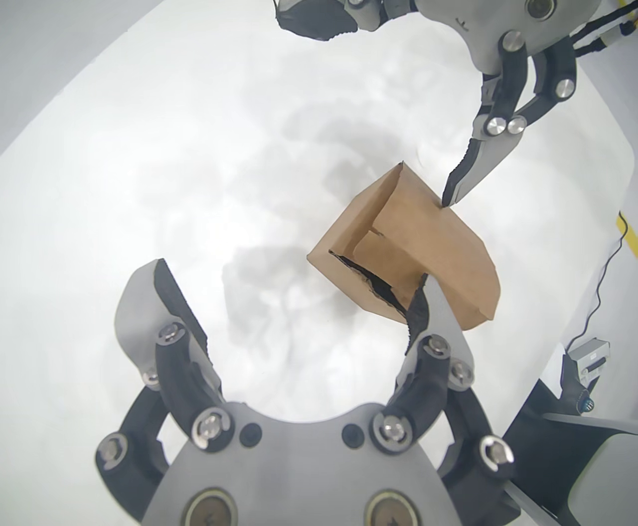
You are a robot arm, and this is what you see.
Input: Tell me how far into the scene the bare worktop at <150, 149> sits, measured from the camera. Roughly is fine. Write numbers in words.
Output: Twenty centimetres.
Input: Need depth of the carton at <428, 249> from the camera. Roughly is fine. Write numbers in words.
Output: Twelve centimetres.
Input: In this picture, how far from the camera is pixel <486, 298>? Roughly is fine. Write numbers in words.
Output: Twelve centimetres.
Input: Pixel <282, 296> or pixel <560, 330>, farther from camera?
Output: Pixel <560, 330>.
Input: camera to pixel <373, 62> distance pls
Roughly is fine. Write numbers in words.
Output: Twenty-four centimetres.
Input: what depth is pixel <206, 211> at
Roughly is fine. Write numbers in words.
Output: Twenty-one centimetres.
